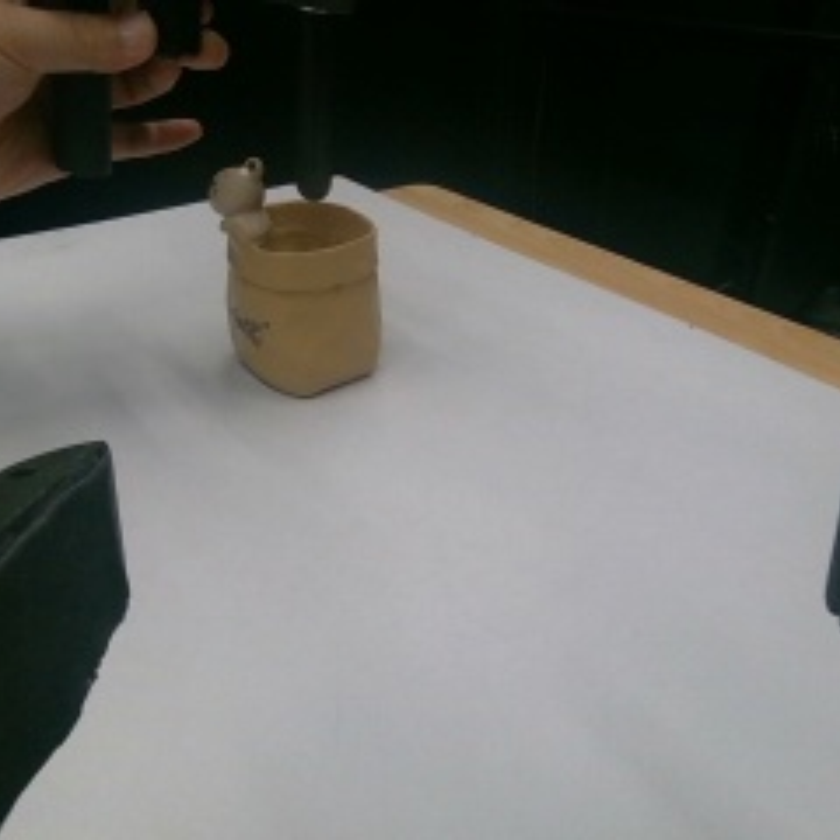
Relative to the camera, the pot at (x=302, y=306) sits at a depth of 35.5 centimetres.
To fit around the pot at (x=302, y=306), the fingers should spread 7.2 centimetres.
